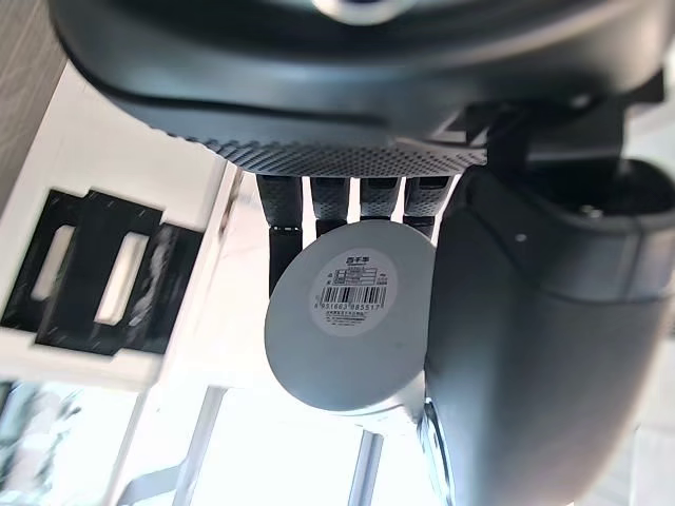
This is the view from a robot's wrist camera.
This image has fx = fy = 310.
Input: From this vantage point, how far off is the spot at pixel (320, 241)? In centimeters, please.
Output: ~12.7cm
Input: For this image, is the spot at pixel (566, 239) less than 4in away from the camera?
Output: yep
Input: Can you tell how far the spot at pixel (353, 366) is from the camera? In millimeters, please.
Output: ~98mm
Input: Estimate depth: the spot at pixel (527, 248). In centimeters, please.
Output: ~4.6cm
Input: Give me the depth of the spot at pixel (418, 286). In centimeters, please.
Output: ~10.3cm
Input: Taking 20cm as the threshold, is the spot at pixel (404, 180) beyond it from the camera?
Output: nope
